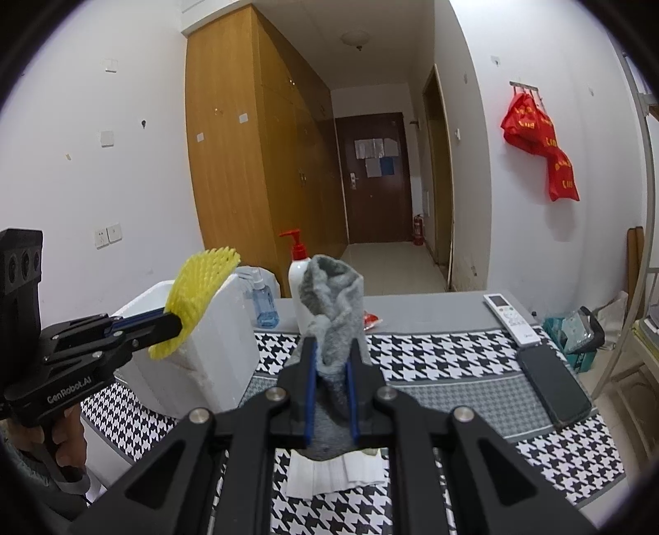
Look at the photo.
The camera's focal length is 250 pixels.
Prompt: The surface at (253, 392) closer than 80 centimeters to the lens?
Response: yes

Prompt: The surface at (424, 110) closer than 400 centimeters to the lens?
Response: yes

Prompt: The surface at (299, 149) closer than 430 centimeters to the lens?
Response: yes

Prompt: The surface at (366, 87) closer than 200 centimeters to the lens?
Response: no

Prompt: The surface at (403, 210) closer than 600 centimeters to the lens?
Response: yes

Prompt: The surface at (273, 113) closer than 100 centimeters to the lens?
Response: no

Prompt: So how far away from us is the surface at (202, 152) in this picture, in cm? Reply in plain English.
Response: The estimated depth of the surface at (202, 152) from the camera is 140 centimeters.

